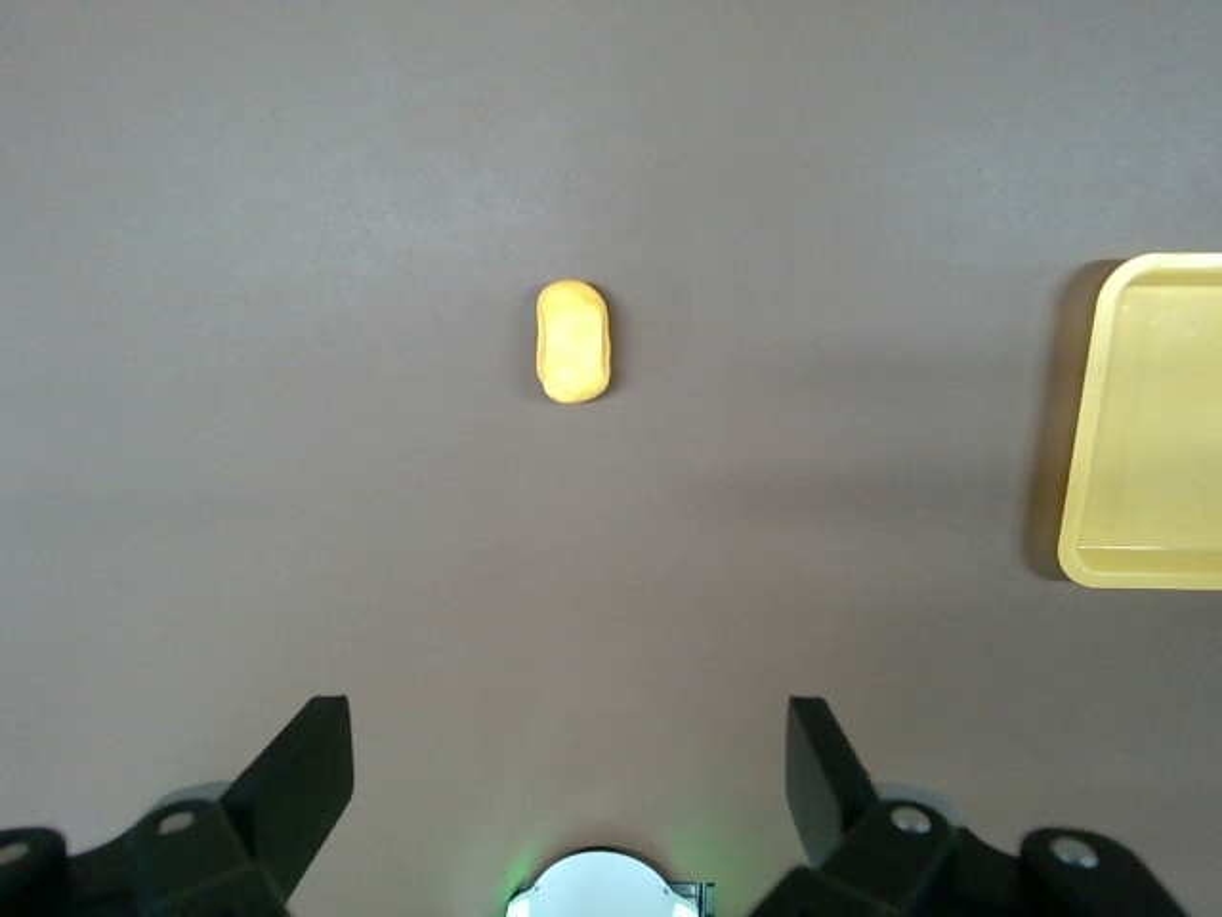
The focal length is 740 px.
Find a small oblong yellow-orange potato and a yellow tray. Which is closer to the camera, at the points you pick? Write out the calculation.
Small oblong yellow-orange potato: pixel (575, 329), depth ≈ 54.0 cm
Yellow tray: pixel (1142, 497), depth ≈ 59.6 cm
Comparison: 54.0 < 59.6
Closer to the camera: small oblong yellow-orange potato
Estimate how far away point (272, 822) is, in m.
0.12
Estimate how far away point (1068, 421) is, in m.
0.59
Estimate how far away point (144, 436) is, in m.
0.63
